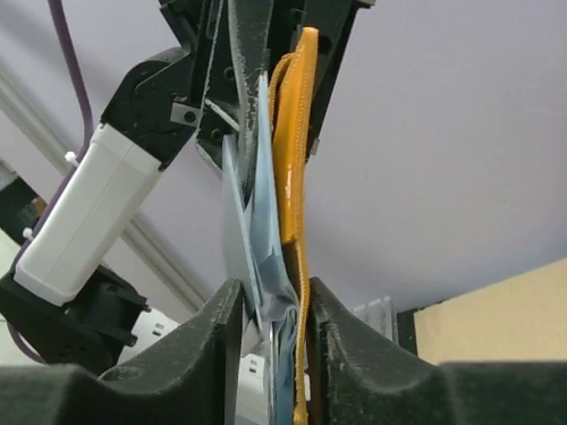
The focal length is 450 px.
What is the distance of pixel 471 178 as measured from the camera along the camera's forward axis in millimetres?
618

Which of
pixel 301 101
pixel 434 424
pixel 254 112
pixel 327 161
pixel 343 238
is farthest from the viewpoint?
pixel 343 238

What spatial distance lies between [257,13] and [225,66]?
32 millimetres

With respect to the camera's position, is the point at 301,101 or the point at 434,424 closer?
the point at 434,424

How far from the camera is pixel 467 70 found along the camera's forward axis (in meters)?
0.552

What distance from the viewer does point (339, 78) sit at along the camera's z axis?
1.911ft

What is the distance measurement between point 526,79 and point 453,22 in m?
0.115

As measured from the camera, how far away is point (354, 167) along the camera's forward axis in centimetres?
64.2

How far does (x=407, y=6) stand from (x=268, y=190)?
48.2 centimetres

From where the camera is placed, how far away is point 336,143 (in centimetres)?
62.9

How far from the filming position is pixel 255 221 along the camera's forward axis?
138mm

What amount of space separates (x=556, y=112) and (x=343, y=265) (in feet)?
1.201

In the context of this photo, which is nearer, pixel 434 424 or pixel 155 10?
pixel 434 424

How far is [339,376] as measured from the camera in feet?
0.241

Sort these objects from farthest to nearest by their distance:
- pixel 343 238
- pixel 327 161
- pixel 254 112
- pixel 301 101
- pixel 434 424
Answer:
pixel 343 238 → pixel 327 161 → pixel 254 112 → pixel 301 101 → pixel 434 424

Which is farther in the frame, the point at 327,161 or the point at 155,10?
the point at 327,161

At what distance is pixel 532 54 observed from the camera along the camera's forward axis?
1.745 ft

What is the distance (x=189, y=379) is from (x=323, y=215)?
63.3 centimetres

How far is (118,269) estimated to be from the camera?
0.781 m

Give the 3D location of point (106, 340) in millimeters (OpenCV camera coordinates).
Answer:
(-164, 118, 400)

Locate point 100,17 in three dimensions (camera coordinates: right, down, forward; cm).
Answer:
(-23.9, -25.4, 58.5)

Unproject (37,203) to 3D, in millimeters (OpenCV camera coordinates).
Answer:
(-633, -24, 1131)

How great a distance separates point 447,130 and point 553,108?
0.410 ft
